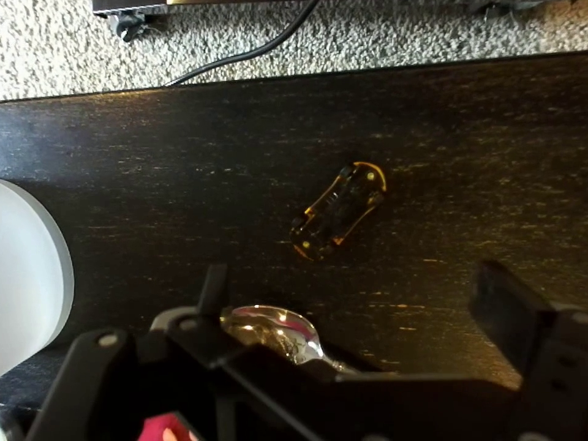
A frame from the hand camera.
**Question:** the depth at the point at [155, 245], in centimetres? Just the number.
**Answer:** 33.6

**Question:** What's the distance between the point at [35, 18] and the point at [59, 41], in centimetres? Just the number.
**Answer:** 6.1

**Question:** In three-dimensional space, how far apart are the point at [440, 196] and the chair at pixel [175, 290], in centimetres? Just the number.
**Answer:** chair not visible

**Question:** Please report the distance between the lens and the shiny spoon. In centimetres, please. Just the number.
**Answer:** 30.4

